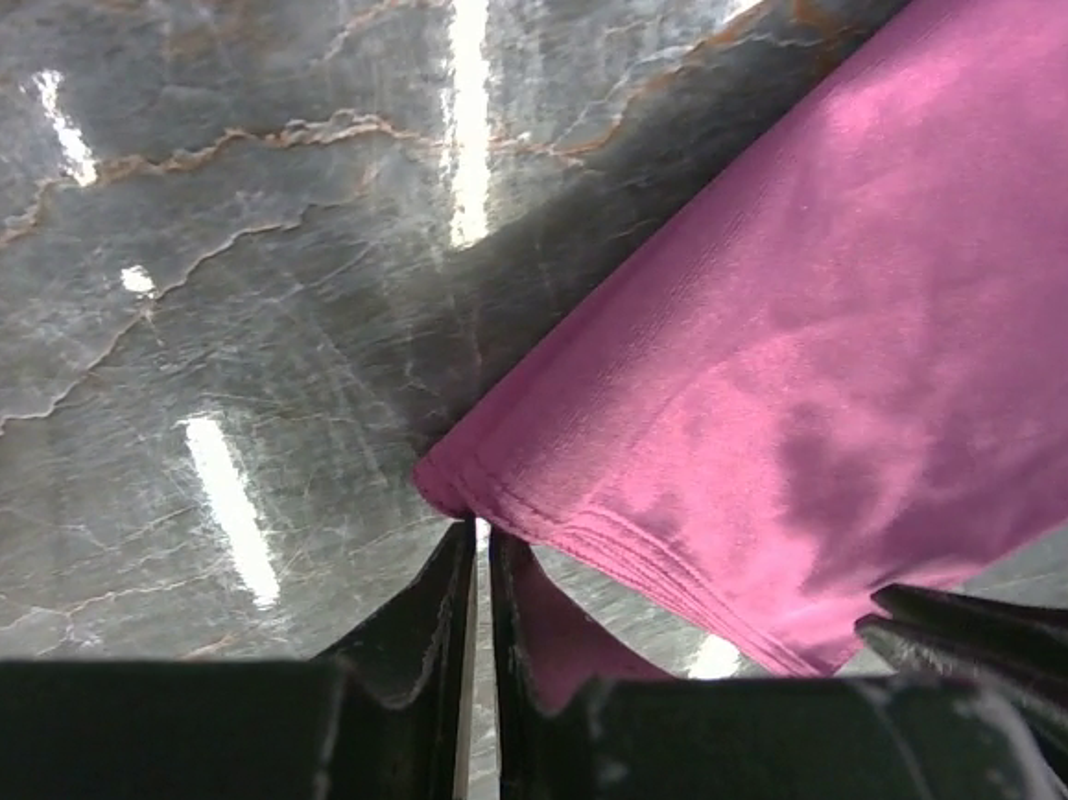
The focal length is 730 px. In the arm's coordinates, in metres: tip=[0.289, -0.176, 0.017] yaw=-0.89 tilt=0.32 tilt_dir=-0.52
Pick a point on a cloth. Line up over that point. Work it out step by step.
Cloth: pixel (801, 410)
Spot straight below the gripper: (481, 536)
Gap right in the picture: about 0.080 m
Gap up in the picture: about 0.008 m
Picture right, in the arm's axes = (cos(yaw), sin(yaw)) = (cos(-0.89), sin(-0.89)) = (0.629, -0.777)
Picture up, in the arm's axes = (-sin(yaw), cos(yaw)) = (0.777, 0.629)
Move = gap right * picture right + gap up * picture up = 0.080 * (0.629, -0.777) + 0.008 * (0.777, 0.629) = (0.057, -0.057) m
Goal = tip + move = (0.289, -0.176) + (0.057, -0.057) = (0.346, -0.233) m
Length of the move = sqrt(0.057^2 + (-0.057)^2) = 0.081 m
Already lined up (within 0.02 m)? 0.081 >= 0.02, so no
